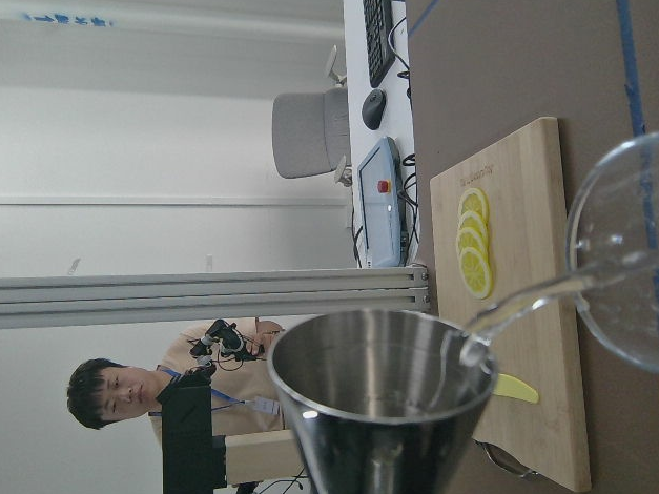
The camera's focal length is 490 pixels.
What is the Euclidean distance between the surface at (297, 189) and the surface at (160, 46)?

3.6 feet

I need to know: is the surface at (502, 170) nearer the camera than the surface at (160, 46) is?

yes

Is the distance from the camera to the surface at (639, 57) greater than the distance to the surface at (297, 189)?

no

Work out how far the surface at (226, 27) is from the surface at (639, 57).

7.8 feet

Based on this photo, what's the distance between the surface at (188, 194) and the surface at (502, 170)?

7.6 feet

Can you tell how far the surface at (188, 194) is from the camera?

8.6 feet

